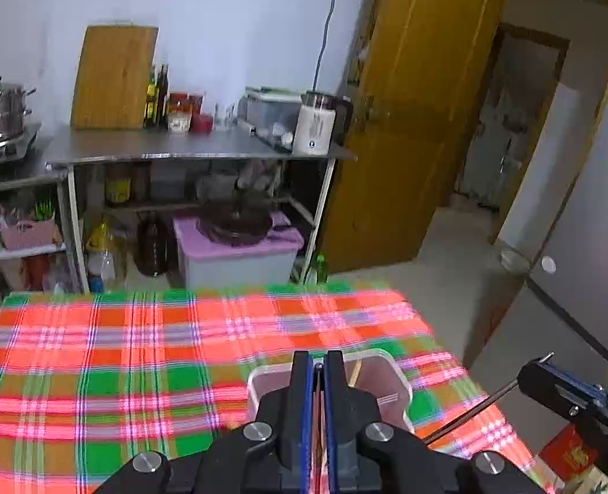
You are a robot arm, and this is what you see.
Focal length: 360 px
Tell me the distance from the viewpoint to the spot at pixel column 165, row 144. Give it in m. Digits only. 1.2
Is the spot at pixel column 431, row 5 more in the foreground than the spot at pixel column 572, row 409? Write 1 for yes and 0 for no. 0
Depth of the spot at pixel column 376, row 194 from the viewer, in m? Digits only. 1.8
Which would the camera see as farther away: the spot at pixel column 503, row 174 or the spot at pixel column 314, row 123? spot at pixel column 503, row 174
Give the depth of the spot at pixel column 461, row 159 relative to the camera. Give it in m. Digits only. 3.3
